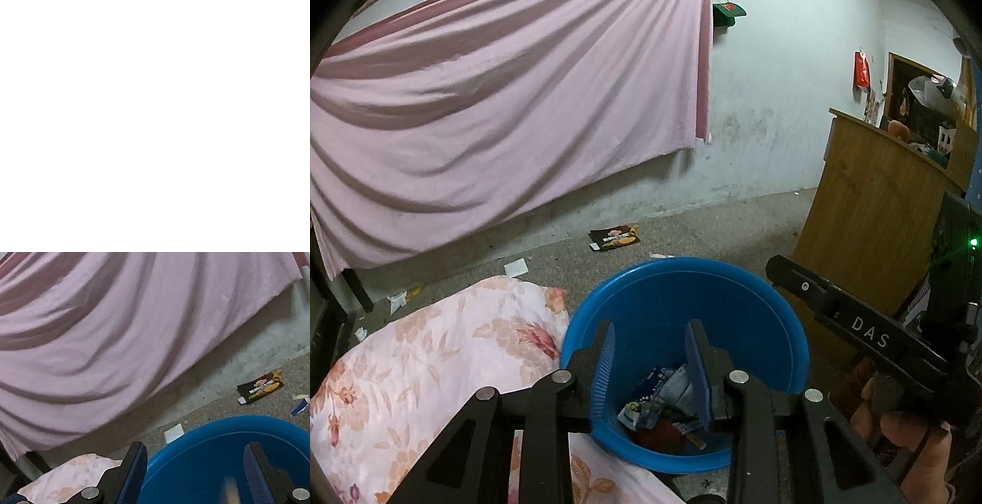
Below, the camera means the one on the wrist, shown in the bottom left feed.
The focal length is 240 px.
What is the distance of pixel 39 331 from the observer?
3.253 feet

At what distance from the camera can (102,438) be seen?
128.6 cm

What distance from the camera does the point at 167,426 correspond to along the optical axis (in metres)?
1.21

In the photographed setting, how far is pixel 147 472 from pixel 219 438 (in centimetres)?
10.9

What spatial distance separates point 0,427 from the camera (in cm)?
114.0

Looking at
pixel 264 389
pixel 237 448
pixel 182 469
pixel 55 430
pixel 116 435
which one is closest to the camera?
pixel 237 448

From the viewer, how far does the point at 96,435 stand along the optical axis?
1275mm

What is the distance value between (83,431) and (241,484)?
93.7 cm

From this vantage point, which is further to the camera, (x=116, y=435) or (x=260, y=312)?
(x=116, y=435)

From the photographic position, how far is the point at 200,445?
30.1cm

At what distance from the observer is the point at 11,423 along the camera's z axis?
3.673 ft

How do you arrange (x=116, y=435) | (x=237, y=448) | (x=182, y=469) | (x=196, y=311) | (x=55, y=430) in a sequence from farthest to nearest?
(x=116, y=435) > (x=55, y=430) > (x=196, y=311) > (x=182, y=469) > (x=237, y=448)

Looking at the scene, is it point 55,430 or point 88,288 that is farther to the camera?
point 55,430

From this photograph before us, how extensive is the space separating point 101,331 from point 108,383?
0.23 metres

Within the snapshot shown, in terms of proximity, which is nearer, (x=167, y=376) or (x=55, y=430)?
(x=167, y=376)

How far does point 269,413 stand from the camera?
2.872 feet

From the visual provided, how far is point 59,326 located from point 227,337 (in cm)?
75.0

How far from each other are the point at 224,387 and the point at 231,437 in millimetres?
887

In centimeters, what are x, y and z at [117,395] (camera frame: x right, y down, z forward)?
(-16.5, 7.6, 105.2)

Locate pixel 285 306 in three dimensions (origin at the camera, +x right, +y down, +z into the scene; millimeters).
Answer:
(581, -334, 944)

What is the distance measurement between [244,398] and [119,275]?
0.76 metres

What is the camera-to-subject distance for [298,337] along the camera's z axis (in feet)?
3.28

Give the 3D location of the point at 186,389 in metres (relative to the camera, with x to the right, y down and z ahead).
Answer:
(0.150, 0.058, 1.144)
